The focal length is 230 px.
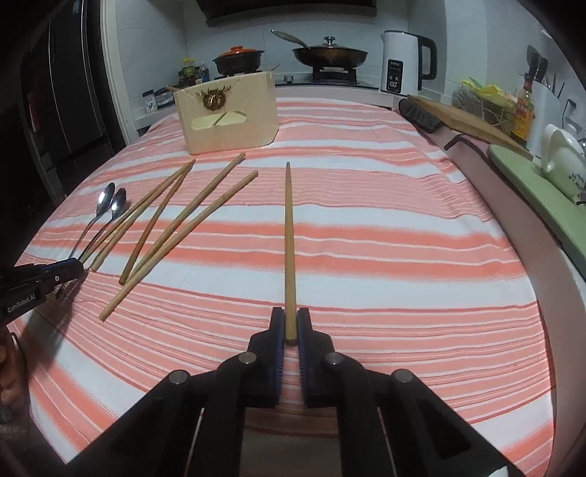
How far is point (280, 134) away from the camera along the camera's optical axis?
1.231 ft

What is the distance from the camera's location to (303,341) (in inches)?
3.51

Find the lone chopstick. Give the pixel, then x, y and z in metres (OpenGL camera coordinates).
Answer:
[289, 239], at (0.001, 0.012, -0.185)

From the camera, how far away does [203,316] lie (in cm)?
14.1

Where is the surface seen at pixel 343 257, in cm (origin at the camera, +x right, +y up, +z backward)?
(4.2, -0.3, -16.9)

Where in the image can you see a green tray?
(542, 206)

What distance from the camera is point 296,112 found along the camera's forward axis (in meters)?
0.49

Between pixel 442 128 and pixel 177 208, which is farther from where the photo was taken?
pixel 442 128

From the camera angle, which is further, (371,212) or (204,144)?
(204,144)

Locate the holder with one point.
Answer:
(227,114)

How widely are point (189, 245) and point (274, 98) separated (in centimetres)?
30.3

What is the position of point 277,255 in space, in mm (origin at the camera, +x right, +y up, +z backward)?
(-9, -1, -175)

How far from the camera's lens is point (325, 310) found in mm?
139

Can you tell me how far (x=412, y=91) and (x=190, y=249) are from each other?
77.8 cm

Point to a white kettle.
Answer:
[399,62]

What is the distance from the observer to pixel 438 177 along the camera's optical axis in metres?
0.24

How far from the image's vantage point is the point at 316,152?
304 mm

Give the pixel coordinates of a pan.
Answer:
(330, 55)

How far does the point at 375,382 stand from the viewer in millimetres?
63

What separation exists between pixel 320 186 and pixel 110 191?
0.32 m

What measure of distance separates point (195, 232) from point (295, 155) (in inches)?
7.26

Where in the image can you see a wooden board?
(462, 121)

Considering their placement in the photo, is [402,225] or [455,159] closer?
[402,225]
